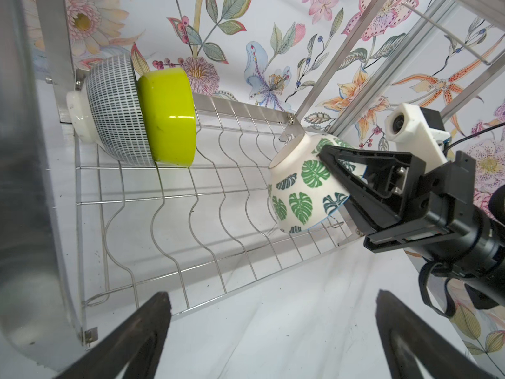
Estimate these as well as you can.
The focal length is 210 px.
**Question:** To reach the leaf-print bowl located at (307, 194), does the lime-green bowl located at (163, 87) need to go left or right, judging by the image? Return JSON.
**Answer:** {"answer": "right"}

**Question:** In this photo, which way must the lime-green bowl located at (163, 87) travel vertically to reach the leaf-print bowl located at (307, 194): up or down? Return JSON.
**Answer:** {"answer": "down"}

